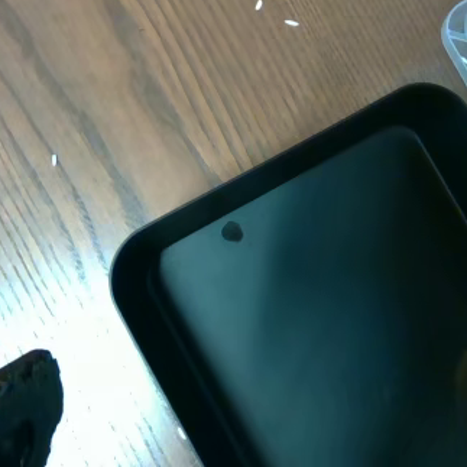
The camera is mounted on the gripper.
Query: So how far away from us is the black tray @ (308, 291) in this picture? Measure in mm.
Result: 249
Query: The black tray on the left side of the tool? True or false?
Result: False
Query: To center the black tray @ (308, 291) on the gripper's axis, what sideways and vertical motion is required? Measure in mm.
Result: right: 29, then down: 77
